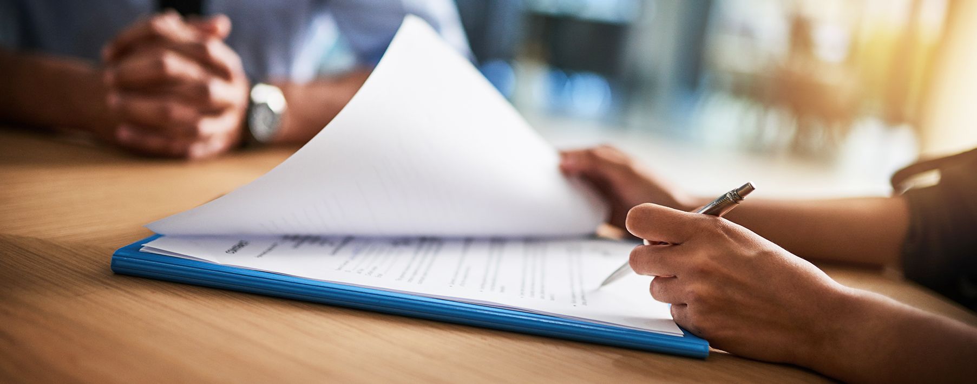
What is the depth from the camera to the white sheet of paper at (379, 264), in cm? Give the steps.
Edge pixels: (142, 247), (681, 332)
Physical span parallel to the image plane ≈ 39.8 cm
Apparent span = √((681 − 142)² + (332 − 247)²) = 546 px
Focal length ≈ 590 px
Depth = focal length × physical span / apparent span = 590 × 39.8 / 546 = 43.0 cm
